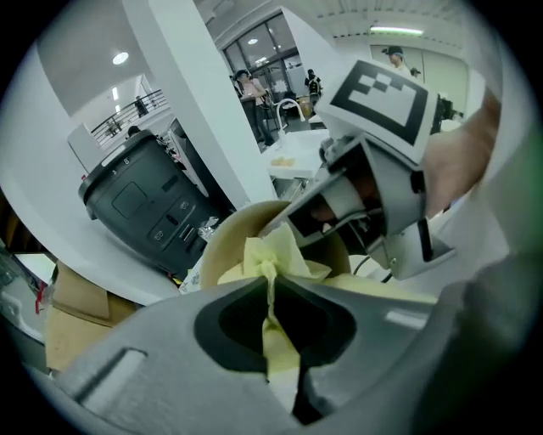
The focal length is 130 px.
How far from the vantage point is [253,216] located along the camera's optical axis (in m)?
0.11

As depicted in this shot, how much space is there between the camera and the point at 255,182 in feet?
2.24

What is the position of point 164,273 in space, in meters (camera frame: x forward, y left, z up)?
(0.833, 0.904, -0.494)

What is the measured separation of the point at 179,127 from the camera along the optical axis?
2.193ft

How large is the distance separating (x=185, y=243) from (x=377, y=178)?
3.031ft

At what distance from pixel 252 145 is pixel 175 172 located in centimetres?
48.9

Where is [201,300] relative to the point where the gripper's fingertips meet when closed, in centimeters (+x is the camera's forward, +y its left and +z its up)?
(-5.6, 4.4, 0.9)

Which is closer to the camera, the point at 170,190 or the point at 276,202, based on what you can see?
the point at 276,202

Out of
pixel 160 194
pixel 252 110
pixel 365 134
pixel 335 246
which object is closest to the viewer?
pixel 365 134

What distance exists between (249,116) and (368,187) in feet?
5.89

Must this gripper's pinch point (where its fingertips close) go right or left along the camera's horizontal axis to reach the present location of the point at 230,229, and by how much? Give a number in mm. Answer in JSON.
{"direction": "left", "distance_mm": 43}

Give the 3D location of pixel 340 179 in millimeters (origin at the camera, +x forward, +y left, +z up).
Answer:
(71, -42, 21)

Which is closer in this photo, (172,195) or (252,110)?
(172,195)

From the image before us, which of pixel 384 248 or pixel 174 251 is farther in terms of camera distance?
pixel 174 251

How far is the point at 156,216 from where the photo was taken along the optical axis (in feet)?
1.83

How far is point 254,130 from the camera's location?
1.50 m

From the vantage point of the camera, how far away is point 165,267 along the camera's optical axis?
0.65 meters

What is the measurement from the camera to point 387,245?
69 millimetres

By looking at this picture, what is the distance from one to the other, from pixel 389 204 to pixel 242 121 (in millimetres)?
656

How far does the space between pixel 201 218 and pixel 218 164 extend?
0.42 metres

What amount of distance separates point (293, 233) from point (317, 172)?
0.64 meters

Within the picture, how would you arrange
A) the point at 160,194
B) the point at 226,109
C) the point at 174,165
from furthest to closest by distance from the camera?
the point at 174,165 → the point at 160,194 → the point at 226,109

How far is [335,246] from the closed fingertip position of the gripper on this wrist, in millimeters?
54

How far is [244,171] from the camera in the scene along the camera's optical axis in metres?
0.60

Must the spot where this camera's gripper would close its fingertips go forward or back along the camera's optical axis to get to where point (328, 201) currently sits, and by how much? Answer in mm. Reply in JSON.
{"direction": "back", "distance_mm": 33}

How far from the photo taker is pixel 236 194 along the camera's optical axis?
733 mm

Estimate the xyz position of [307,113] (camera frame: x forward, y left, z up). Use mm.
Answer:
(3570, -1204, 3403)
